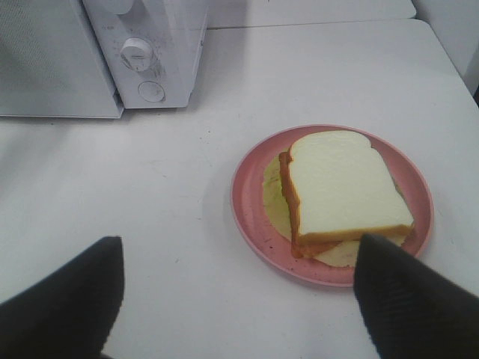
What's the left-right, up-down, front-back correction to get the jaws on the microwave seen at 95,59?
(A) right 174 millimeters, up 28 millimeters and forward 394 millimeters
(B) right 174 millimeters, down 28 millimeters and forward 394 millimeters
(C) left 174 millimeters, up 28 millimeters and forward 394 millimeters
(D) left 174 millimeters, down 28 millimeters and forward 394 millimeters
C
Would you say the pink plate seen at 266,242 is less than 200 millimeters from the gripper's fingertips?
(A) Yes
(B) No
B
Still short of the round button seen at 152,93 after the jaws advance 700 millimeters straight ahead?
(A) Yes
(B) No
B
Determine whether the round button seen at 152,93 is positioned to the right of the gripper in the frame.
(A) Yes
(B) No
B
